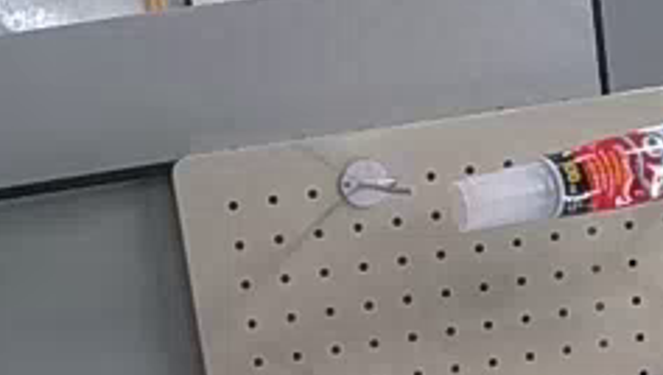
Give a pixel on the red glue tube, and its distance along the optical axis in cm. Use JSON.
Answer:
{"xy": [636, 169], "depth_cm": 34.8}

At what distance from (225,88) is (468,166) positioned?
18.9 cm

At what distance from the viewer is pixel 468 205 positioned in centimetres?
34.2

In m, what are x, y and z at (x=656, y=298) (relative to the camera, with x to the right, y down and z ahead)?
(0.245, 0.085, 0.467)

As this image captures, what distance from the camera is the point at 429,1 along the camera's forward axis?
0.477 metres

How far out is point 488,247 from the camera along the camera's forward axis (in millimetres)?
453

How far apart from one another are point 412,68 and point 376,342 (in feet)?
0.684

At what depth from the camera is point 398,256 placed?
1.464 feet

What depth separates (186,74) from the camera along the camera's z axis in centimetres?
45.8

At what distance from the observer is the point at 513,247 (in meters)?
0.455

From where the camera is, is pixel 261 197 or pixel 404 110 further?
pixel 404 110

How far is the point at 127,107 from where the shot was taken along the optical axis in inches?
17.85

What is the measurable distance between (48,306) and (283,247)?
0.619ft

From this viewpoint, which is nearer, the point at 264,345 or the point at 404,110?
the point at 264,345

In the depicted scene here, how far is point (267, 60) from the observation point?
0.464 meters

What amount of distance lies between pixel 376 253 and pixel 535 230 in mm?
120

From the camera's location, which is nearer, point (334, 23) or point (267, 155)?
point (267, 155)

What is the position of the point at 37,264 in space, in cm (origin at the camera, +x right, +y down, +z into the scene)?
(-22.5, 5.8, 44.7)
